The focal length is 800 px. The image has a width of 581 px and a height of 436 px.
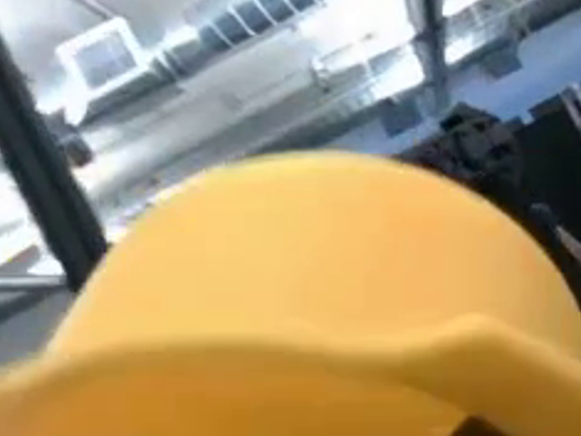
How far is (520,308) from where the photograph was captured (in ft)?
0.275

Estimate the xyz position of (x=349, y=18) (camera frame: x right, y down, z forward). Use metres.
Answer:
(0.345, -1.102, 4.528)

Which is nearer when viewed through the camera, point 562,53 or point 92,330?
point 92,330

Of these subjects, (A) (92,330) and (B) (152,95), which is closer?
(A) (92,330)

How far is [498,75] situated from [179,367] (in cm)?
515.2

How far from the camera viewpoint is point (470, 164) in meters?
0.512

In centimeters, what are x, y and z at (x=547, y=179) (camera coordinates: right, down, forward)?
(144.4, -22.1, 435.4)

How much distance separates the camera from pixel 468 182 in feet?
1.668

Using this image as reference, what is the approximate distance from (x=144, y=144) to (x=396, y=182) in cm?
515.5

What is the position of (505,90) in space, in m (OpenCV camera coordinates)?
(1.353, -0.810, 4.935)

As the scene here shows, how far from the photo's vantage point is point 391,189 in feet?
0.298

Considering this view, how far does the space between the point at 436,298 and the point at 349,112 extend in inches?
202.97

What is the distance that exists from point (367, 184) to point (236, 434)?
0.031 metres

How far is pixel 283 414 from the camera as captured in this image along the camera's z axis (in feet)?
0.288

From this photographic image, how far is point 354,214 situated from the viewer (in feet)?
0.283

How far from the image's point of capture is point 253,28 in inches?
167.82

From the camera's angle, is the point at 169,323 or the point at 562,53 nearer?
the point at 169,323

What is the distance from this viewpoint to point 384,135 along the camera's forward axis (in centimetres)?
516.7

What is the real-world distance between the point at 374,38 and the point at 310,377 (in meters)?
4.964

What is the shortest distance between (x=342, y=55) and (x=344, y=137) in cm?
53.0

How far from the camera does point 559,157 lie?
4.348 meters
